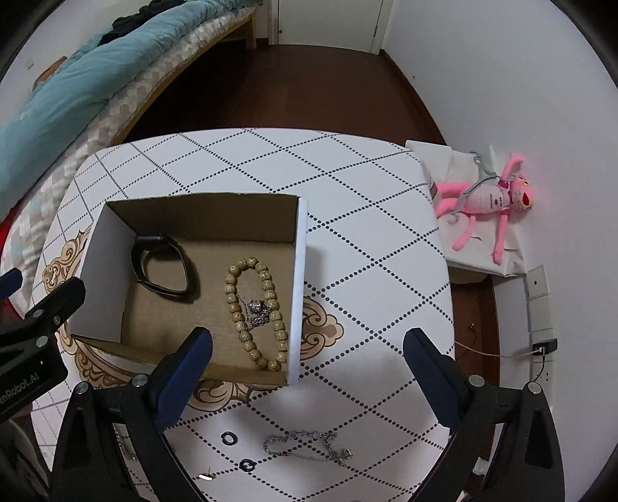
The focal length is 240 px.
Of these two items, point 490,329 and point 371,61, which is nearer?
point 490,329

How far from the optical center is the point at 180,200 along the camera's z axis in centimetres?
15.3

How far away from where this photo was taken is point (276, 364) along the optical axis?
6.71 inches

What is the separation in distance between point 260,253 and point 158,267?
0.102 metres

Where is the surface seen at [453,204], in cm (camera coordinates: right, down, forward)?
(39.2, -15.5, 53.9)

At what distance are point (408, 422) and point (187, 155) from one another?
381mm

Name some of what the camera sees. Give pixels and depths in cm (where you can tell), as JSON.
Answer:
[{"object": "patterned table", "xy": [348, 174], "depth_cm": 25.4}, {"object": "open cardboard box", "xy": [299, 270], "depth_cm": 13.5}, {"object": "pink plush toy", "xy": [487, 201], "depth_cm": 49.9}, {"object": "thin silver chain bracelet", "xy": [309, 446]}, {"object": "beige bead bracelet", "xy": [257, 313]}, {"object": "black wristband", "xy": [162, 270], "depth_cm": 19.6}]

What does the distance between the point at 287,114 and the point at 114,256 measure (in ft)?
3.375

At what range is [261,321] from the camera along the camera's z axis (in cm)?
18.8

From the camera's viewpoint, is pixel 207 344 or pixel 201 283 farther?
pixel 201 283

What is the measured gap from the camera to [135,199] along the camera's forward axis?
14.7cm

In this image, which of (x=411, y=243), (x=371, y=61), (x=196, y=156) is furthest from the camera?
(x=371, y=61)

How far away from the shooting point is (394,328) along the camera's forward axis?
196mm

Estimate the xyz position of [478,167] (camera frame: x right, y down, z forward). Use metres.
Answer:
(0.561, -0.309, 0.586)

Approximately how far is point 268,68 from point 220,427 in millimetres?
1695

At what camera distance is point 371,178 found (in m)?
0.254

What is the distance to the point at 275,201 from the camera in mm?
159

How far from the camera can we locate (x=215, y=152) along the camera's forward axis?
255 mm
